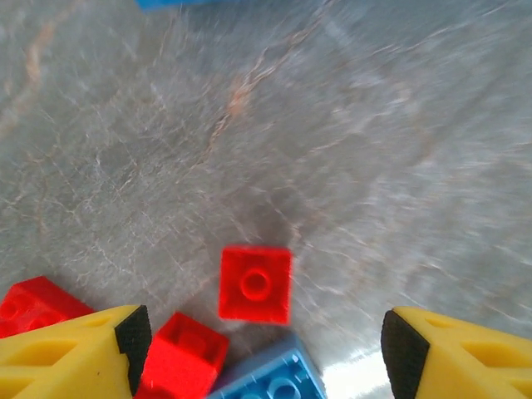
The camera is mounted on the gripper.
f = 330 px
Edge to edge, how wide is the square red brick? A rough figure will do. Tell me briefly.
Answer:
Somewhere near 32mm.
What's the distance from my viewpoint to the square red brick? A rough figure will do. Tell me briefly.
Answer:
Somewhere near 148mm.
